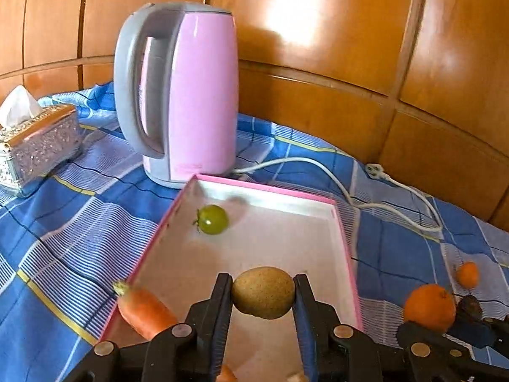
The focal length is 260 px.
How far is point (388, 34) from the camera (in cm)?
33.4
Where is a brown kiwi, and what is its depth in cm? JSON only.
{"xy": [263, 293], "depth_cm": 10.1}
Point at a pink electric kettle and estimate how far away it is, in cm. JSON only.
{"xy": [187, 96], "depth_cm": 26.4}
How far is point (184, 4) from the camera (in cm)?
20.3
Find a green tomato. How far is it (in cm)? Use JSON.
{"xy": [213, 219], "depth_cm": 26.0}
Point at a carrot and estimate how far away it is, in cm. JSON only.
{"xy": [144, 314], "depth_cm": 15.1}
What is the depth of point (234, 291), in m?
0.107
